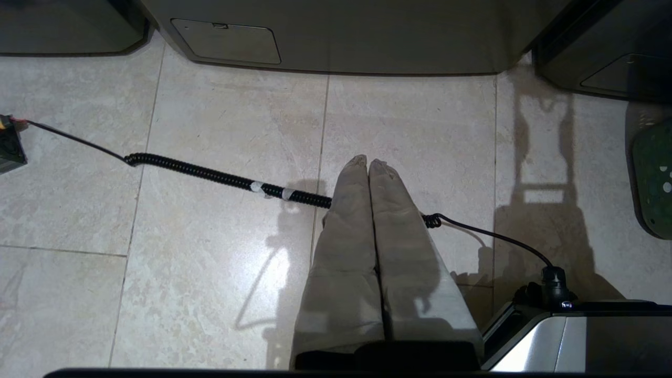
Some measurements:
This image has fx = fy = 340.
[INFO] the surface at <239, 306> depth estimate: 25 inches
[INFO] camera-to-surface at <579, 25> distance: 22 inches
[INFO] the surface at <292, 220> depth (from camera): 25 inches
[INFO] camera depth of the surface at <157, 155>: 26 inches
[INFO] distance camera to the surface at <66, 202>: 26 inches
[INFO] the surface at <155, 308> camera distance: 25 inches
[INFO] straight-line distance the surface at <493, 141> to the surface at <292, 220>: 16 inches
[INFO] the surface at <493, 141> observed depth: 26 inches
